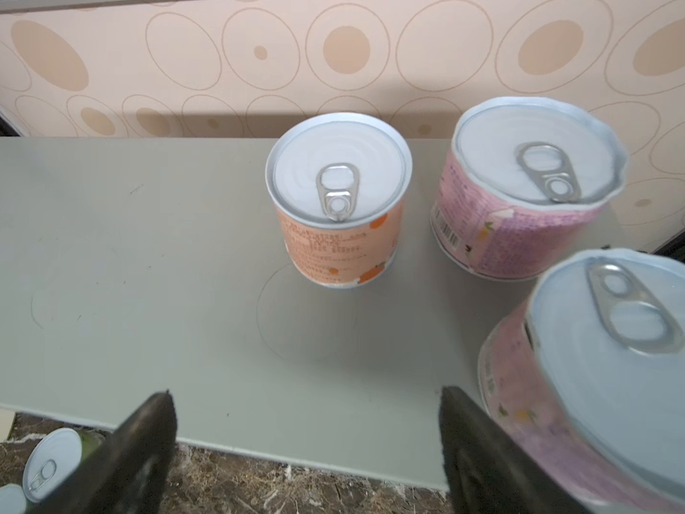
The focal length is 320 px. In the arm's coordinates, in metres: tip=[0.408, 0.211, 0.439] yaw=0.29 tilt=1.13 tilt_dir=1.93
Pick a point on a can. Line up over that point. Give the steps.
Can: pixel (341, 163)
Where the gripper would land: (325, 438)
Gap right in the image ≈ 0.019 m
Gap up in the image ≈ 0.108 m
Image right, in the arm's axes = (cos(yaw), sin(yaw)) = (cos(0.29), sin(0.29)) = (0.958, 0.286)
Image up, in the arm's axes = (-sin(yaw), cos(yaw)) = (-0.286, 0.958)
Move = gap right * image right + gap up * image up = 0.019 * (0.958, 0.286) + 0.108 * (-0.286, 0.958) = (-0.013, 0.109) m
Goal = tip + move = (0.408, 0.211) + (-0.013, 0.109) = (0.395, 0.320) m
Distance to move = sqrt((-0.013)^2 + 0.109^2) = 0.110 m
Lined up already (within 0.02 m)? 0.110 >= 0.02, so no
